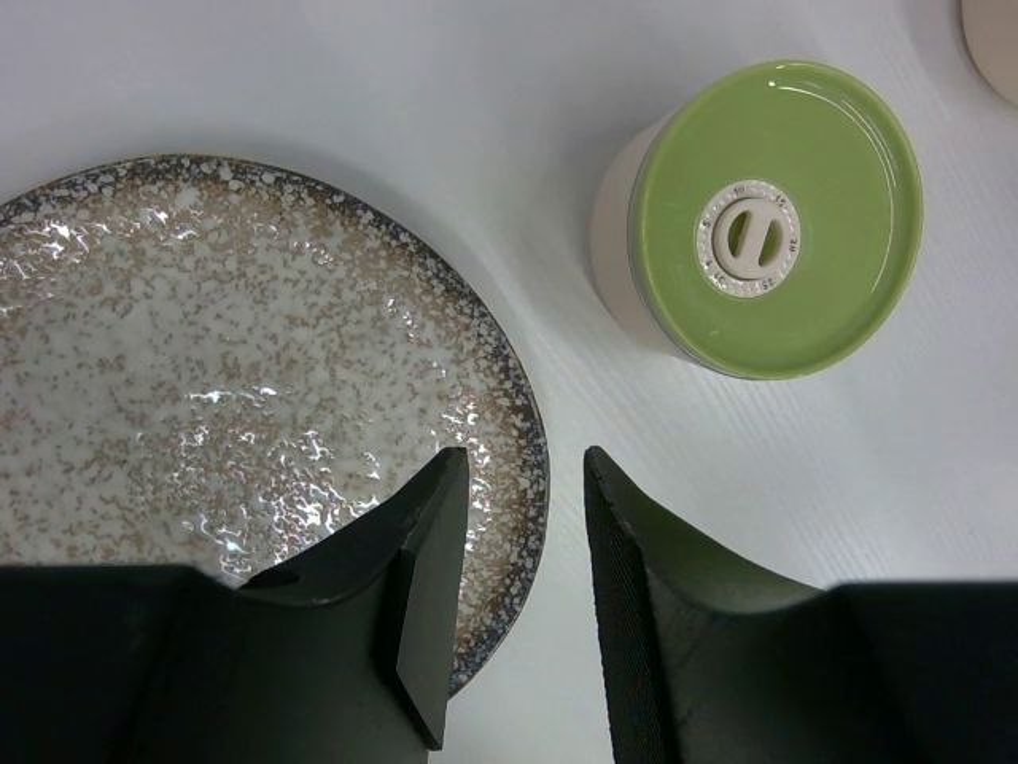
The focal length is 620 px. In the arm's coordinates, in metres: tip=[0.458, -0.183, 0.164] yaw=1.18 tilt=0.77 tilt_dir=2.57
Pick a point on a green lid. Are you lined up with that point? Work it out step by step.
Green lid: at (775, 215)
Going straight down, the gripper lands at: (475, 392)
Offset right in the picture ≈ 0.107 m
Offset up in the picture ≈ 0.070 m
Picture right, in the arm's axes = (cos(yaw), sin(yaw)) = (cos(1.18), sin(1.18)) = (0.381, 0.925)
Picture up, in the arm's axes = (-sin(yaw), cos(yaw)) = (-0.925, 0.381)
Move = offset right * picture right + offset up * picture up = 0.107 * (0.381, 0.925) + 0.070 * (-0.925, 0.381) = (-0.024, 0.126) m
Target = tip + move = (0.458, -0.183) + (-0.024, 0.126) = (0.434, -0.057) m
Distance to move = sqrt((-0.024)^2 + 0.126^2) = 0.128 m
Lined up (within 0.02 m)? 0.128 >= 0.02, so no
